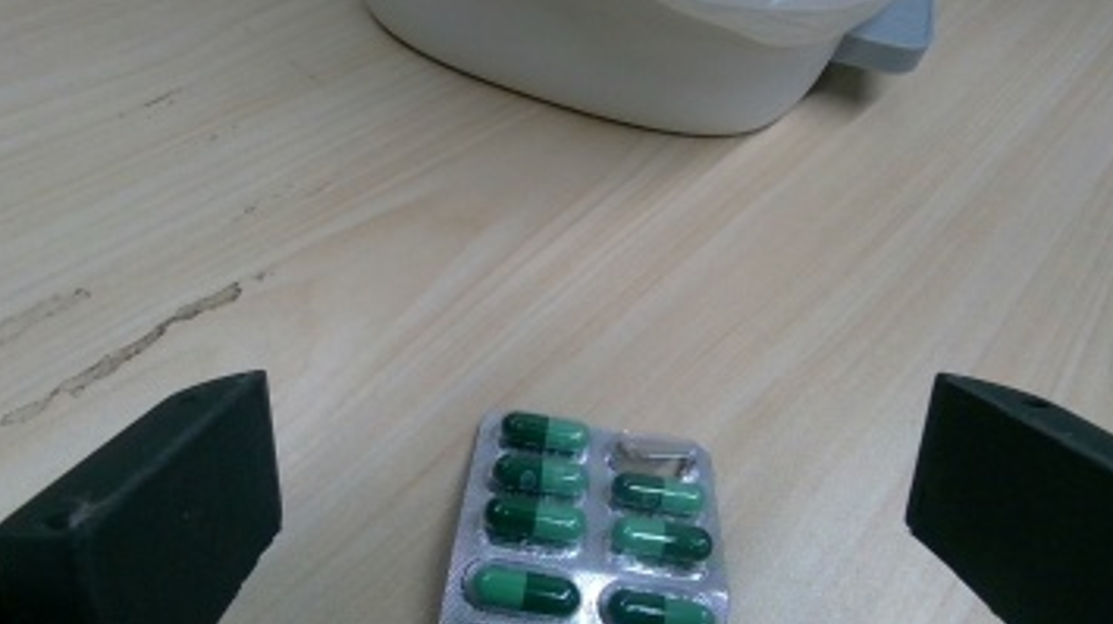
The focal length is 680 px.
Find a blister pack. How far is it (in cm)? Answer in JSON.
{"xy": [581, 587], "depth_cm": 14.0}
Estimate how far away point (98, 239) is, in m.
0.18
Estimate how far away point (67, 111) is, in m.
0.21
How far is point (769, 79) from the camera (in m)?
0.22
